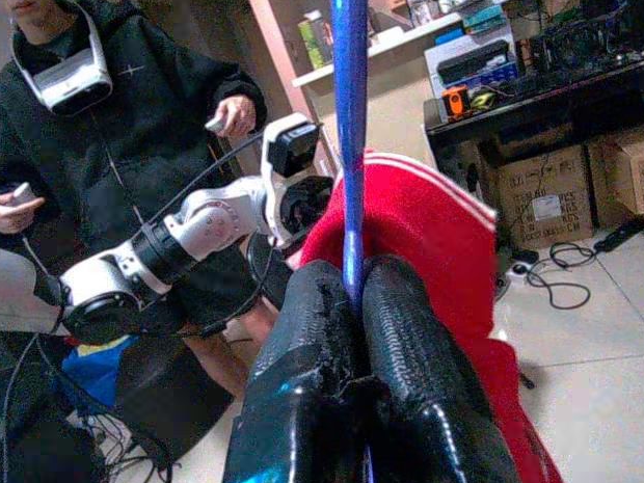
The distance from the camera to the person @ (127, 115) comes out to 35.5 inches.
The point at (217, 353) appears at a camera distance of 48.1 inches.
As far as I can tell, the point at (155, 153) is 36.4 inches from the camera.
